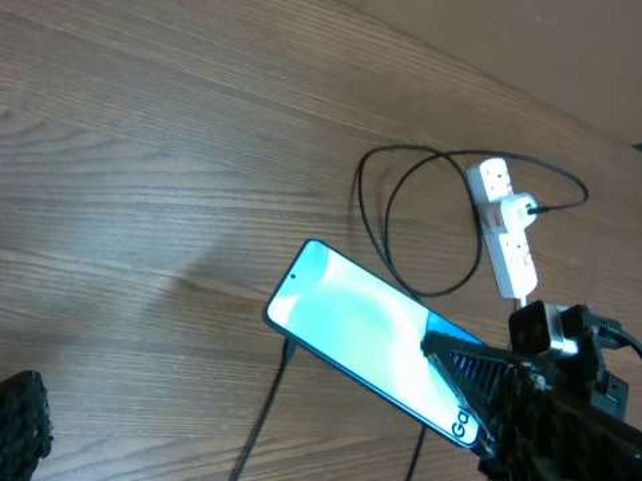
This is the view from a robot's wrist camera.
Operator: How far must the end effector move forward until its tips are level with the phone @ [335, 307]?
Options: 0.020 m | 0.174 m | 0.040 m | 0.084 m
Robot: 0.174 m
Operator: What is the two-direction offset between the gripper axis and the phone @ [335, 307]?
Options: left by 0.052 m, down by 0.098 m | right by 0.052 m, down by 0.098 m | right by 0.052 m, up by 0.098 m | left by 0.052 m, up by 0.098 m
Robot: right by 0.052 m, down by 0.098 m
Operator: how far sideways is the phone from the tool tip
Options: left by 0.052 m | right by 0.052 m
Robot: right by 0.052 m
